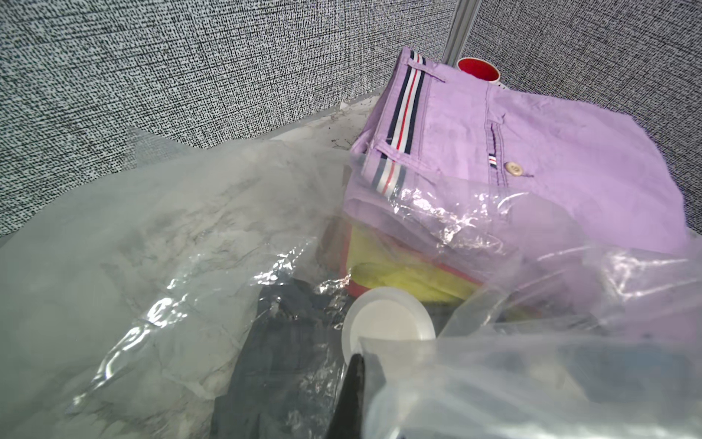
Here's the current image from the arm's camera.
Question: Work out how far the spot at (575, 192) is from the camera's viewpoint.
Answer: Estimated at 20.5cm.

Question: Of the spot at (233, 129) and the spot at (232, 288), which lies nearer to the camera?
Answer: Closer: the spot at (232, 288)

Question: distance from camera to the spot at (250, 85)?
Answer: Close to 41.9cm.

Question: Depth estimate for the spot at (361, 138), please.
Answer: 20.8cm from the camera.

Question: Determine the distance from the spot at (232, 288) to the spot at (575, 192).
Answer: I get 35.6cm.

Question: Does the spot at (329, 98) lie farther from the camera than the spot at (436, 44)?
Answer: no

